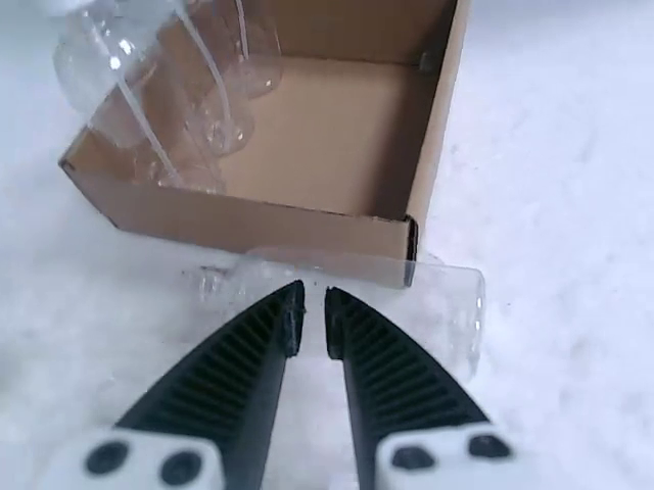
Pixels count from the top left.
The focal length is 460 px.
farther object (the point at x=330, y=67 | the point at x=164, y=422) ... The point at x=330, y=67
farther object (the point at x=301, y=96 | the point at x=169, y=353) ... The point at x=301, y=96
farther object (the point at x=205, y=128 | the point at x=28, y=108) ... The point at x=28, y=108
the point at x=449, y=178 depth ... 25.9 centimeters
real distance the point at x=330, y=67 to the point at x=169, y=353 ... 21.9 centimeters
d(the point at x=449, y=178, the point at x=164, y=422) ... 21.1 centimeters
